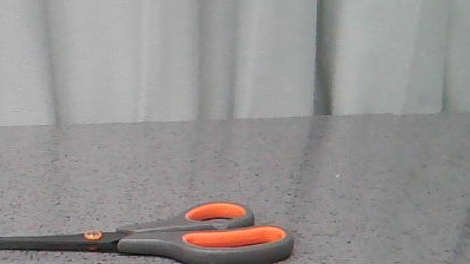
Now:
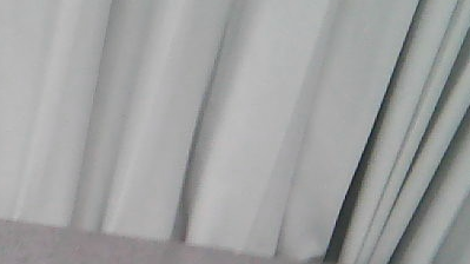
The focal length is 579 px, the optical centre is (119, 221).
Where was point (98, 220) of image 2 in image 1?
[229, 109]
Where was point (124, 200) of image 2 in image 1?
[253, 77]
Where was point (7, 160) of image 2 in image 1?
[121, 58]
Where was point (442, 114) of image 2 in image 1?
out of view
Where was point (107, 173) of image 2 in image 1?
[229, 52]
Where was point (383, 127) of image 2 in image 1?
out of view
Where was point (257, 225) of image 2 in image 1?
[417, 76]
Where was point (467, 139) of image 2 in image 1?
out of view
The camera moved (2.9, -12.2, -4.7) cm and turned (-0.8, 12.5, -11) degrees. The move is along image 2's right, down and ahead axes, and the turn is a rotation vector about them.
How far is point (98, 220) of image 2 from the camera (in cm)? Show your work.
In image 1: (229, 109)
Lens distortion: small
Without the rotation = (229, 109) rotated by (0.8, -12.5, 11) degrees = (122, 114)
Shift in y = 114 − 220 = -106 px
Pixels from centre = 114 − 221 = -107 px
Depth = (focal length × move down − pixels from centre × move ahead) ÷ shift = (579 × (-12.2) − (-107) × (-4.7)) ÷ (-106) = (-7063.8 − 502.9) ÷ (-106) = -7566.7 ÷ (-106) = 71.4 cm
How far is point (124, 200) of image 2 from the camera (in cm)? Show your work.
In image 1: (253, 77)
Lens distortion: small
Without the rotation = (253, 77) rotated by (0.8, -12.5, 11) degrees = (150, 89)
Shift in y = 89 − 200 = -111 px
Pixels from centre = 89 − 221 = -132 px
Depth = (focal length × move down − pixels from centre × move ahead) ÷ shift = (579 × (-12.2) − (-132) × (-4.7)) ÷ (-111) = (-7063.8 − 620.4) ÷ (-111) = -7684.2 ÷ (-111) = 69.2 cm
